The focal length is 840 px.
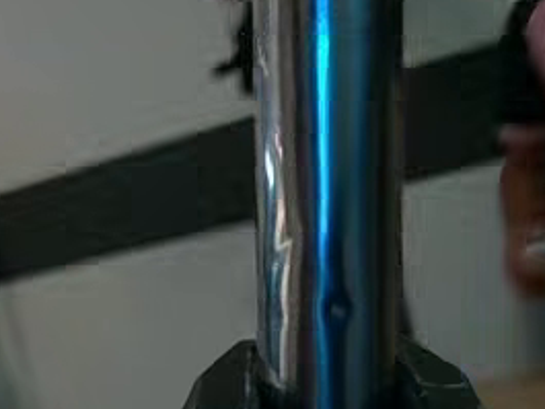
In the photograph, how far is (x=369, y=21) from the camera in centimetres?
9.1

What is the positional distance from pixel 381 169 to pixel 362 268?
0.01 m

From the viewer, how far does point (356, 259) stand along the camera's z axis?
0.288ft

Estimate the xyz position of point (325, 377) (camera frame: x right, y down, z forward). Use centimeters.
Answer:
(0.6, 1.8, 8.6)

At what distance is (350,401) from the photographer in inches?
3.36

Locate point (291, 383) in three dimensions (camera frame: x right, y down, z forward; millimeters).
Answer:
(2, 19, 87)

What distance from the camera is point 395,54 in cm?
9.3

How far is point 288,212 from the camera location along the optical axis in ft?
0.29

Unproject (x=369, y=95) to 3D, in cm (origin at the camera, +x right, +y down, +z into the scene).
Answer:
(1.0, -1.2, 9.1)

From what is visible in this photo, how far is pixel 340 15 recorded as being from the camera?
90 mm

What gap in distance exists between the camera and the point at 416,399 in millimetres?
89

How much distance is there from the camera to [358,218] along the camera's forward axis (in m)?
0.09

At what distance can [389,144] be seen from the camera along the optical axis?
92 mm
